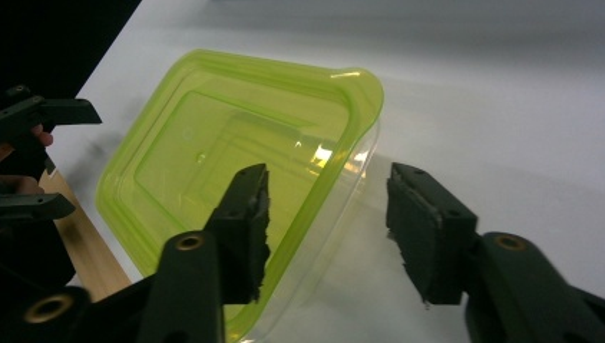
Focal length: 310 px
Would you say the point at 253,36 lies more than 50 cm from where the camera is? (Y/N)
N
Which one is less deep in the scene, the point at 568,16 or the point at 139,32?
The point at 568,16
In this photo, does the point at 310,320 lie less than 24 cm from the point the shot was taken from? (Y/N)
Y
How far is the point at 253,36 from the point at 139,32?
24 cm
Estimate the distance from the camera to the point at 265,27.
25 cm
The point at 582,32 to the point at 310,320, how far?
17 cm
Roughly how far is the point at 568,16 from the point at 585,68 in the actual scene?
3 cm
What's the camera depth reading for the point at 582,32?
13 cm
